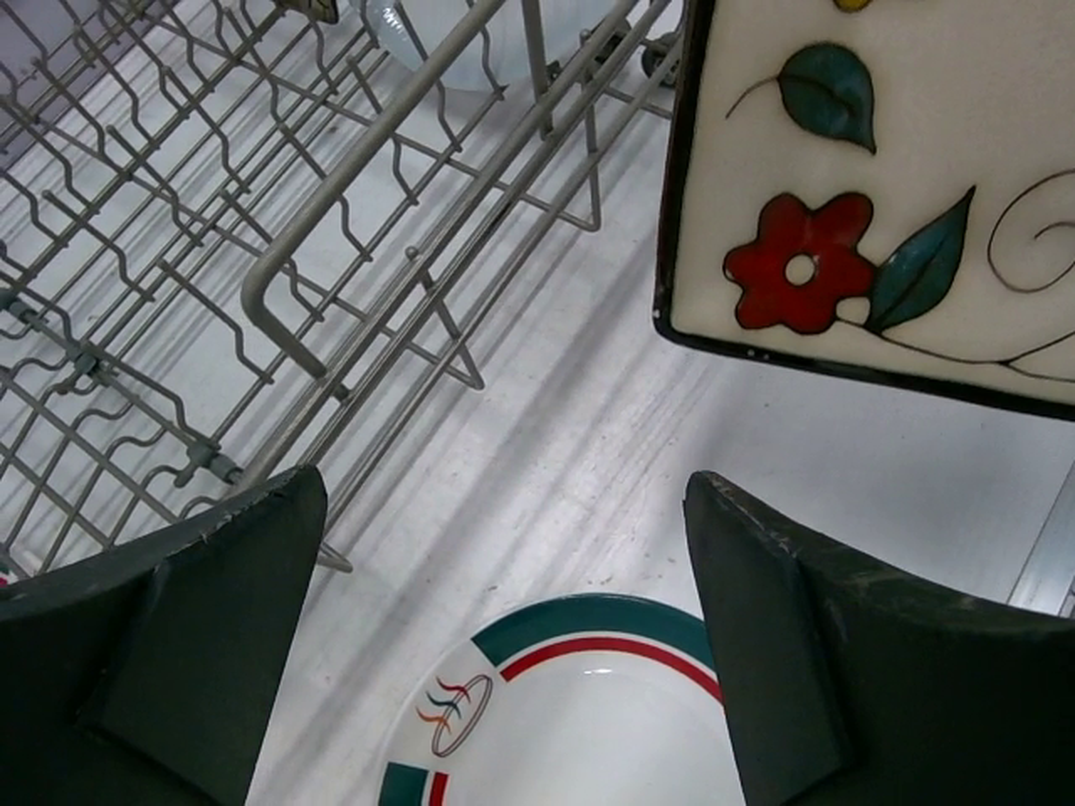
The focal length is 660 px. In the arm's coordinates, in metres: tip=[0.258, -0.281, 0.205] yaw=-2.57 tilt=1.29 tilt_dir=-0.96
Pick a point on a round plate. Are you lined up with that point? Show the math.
Round plate: pixel (580, 701)
Spot straight below the gripper: (570, 594)
Error right in the picture ≈ 0.004 m
Error up in the picture ≈ -0.049 m
Picture right, in the arm's axes = (cos(yaw), sin(yaw)) = (cos(-2.57), sin(-2.57)) = (-0.841, -0.541)
Picture up, in the arm's axes = (-sin(yaw), cos(yaw)) = (0.541, -0.841)
Move = error right × picture right + error up × picture up = 0.004 × (-0.841, -0.541) + (-0.049) × (0.541, -0.841) = (-0.030, 0.039) m
Target = tip + move = (0.258, -0.281) + (-0.030, 0.039) = (0.228, -0.242) m
Length of the move = √((-0.030)² + 0.039²) = 0.049 m
Lined up (within 0.02 m)? 0.049 ≥ 0.02, so no
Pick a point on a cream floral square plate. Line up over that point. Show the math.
Cream floral square plate: pixel (867, 217)
Spot straight below the gripper: (570, 594)
Error right in the picture ≈ 0.095 m
Error up in the picture ≈ 0.072 m
Picture right, in the arm's axes = (cos(yaw), sin(yaw)) = (cos(-2.57), sin(-2.57)) = (-0.841, -0.541)
Picture up, in the arm's axes = (-sin(yaw), cos(yaw)) = (0.541, -0.841)
Move = error right × picture right + error up × picture up = 0.095 × (-0.841, -0.541) + 0.072 × (0.541, -0.841) = (-0.041, -0.112) m
Target = tip + move = (0.258, -0.281) + (-0.041, -0.112) = (0.217, -0.393) m
Length of the move = √((-0.041)² + (-0.112)²) = 0.119 m
Lined up before the move (within 0.02 m)? 0.119 ≥ 0.02, so no
